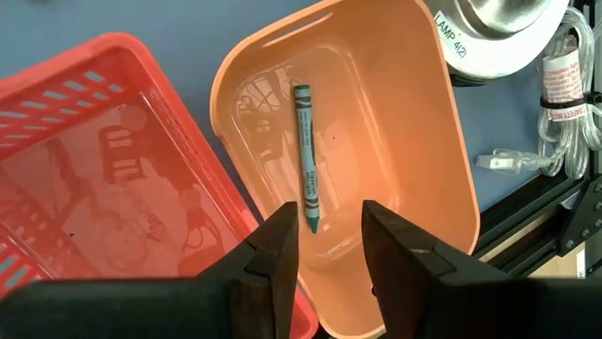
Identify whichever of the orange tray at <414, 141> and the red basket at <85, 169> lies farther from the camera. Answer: The orange tray.
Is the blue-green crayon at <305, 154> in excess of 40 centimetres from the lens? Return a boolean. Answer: False
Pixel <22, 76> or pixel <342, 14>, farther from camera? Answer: Pixel <342, 14>.
